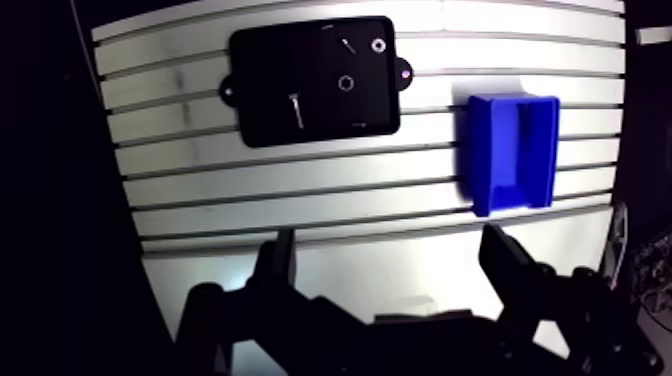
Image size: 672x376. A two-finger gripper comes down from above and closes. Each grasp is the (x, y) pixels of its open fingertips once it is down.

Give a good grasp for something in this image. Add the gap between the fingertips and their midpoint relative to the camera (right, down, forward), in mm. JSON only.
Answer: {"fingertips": [[466, 124], [497, 141]], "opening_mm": 51, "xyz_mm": [201, -73, 447]}

